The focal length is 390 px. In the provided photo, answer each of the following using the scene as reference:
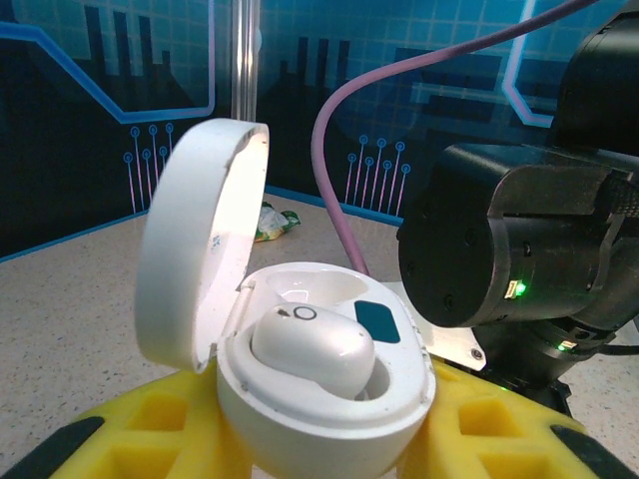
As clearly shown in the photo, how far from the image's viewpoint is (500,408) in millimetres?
65

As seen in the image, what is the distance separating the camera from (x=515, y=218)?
134 millimetres

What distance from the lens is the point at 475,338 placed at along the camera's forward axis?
0.226 metres

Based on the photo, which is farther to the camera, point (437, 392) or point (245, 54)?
point (245, 54)

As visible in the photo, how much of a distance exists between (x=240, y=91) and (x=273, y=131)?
0.341ft

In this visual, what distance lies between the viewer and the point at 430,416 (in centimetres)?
6.2

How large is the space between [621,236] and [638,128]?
0.142 feet

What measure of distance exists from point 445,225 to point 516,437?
96 millimetres

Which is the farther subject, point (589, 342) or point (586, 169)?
point (589, 342)

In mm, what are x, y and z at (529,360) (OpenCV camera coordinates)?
(110, 64, 202)

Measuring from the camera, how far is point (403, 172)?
0.739m

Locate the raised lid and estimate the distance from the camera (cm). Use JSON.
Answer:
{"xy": [201, 250], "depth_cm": 5.2}

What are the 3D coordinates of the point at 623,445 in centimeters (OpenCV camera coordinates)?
(24.0, 16.3, 30.5)

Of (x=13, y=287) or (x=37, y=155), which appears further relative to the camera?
(x=37, y=155)

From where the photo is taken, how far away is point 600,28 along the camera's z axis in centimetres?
17.2

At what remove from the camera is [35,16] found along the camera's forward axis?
1.524 feet

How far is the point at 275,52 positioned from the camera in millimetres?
773

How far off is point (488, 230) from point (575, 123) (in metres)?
0.093

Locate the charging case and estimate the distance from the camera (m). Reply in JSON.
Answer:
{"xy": [301, 430], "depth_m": 0.053}
